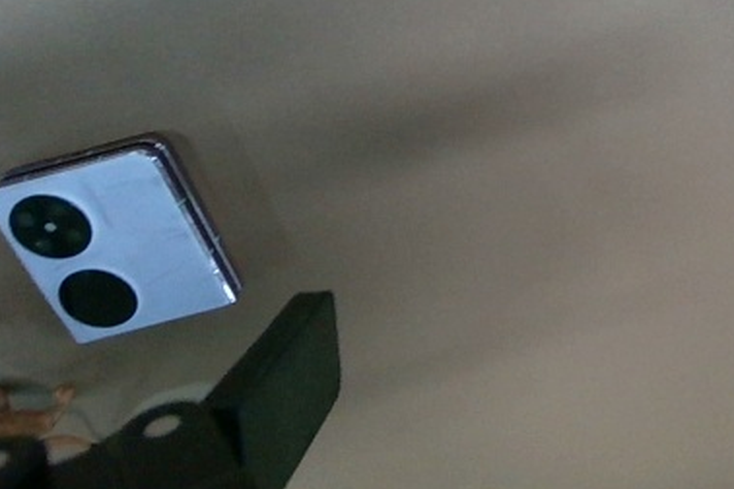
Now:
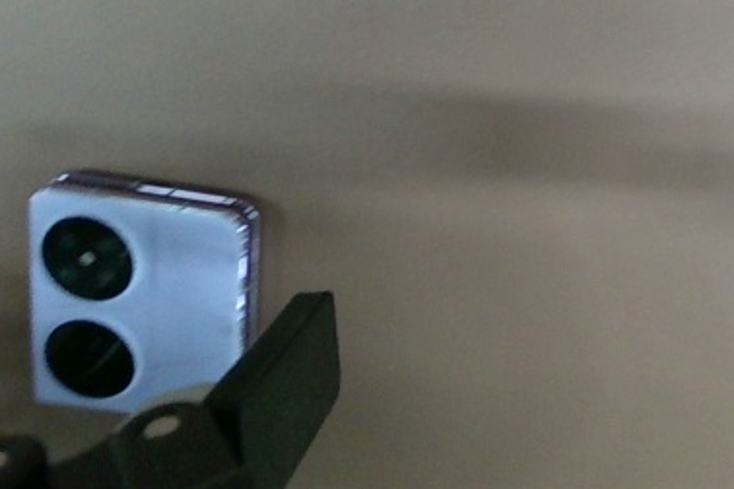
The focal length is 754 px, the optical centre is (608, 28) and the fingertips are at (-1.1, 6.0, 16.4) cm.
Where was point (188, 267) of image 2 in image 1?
[130, 202]
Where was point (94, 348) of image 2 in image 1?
[96, 288]
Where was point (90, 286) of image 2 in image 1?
[65, 246]
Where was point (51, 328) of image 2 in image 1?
[56, 288]
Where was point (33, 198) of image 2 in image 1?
out of view
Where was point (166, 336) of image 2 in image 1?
[143, 259]
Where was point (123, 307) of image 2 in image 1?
[99, 251]
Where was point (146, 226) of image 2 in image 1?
[80, 185]
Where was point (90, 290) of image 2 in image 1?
[66, 249]
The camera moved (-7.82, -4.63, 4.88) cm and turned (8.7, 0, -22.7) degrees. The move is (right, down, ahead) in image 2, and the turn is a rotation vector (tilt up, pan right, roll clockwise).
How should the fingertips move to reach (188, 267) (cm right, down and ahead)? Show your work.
Same point in image 1: (130, 202)
Lens distortion: small
Corrected for the turn = (130, 202) rotated by (-8.7, 0, 22.7) degrees = (63, 116)
Shift in y = 116 − 267 = -151 px
Pixels from centre = 116 − 28 = 88 px
Depth = (focal length × move down − pixels from centre × move ahead) / shift = (754 × (-4.63) − 88 × 4.88) / (-151) = (-3491.02 − 429.44) / (-151) = -3920.46 / (-151) = 26.0 cm
Right of the camera ≈ -14.7 cm
Down from the camera ≈ 8.4 cm
From the fingertips = (right, down, depth) − fingertips = (-14.7, 8.4, 26.0) − (-1.1, 6.0, 16.4) = (-13.6, 2.4, 9.6) cm
Is that point where the fingertips would close? no
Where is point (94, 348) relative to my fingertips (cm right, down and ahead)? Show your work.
Same point in image 1: (96, 288)
Lens distortion: small
Corrected for the turn = (96, 288) rotated by (-8.7, 0, 22.7) degrees = (-13, 186)
Shift in y = 186 − 348 = -162 px
Pixels from centre = 186 − 28 = 158 px
Depth = (focal length × move down − pixels from centre × move ahead) / shift = (754 × (-4.63) − 158 × 4.88) / (-162) = (-3491.02 − 771.04) / (-162) = -4262.06 / (-162) = 26.3 cm
Right of the camera ≈ -18.2 cm
Down from the camera ≈ 11.3 cm
From the fingertips = (right, down, depth) − fingertips = (-18.2, 11.3, 26.3) − (-1.1, 6.0, 16.4) = (-17.1, 5.3, 9.9) cm
Is that point where the fingertips would close? no
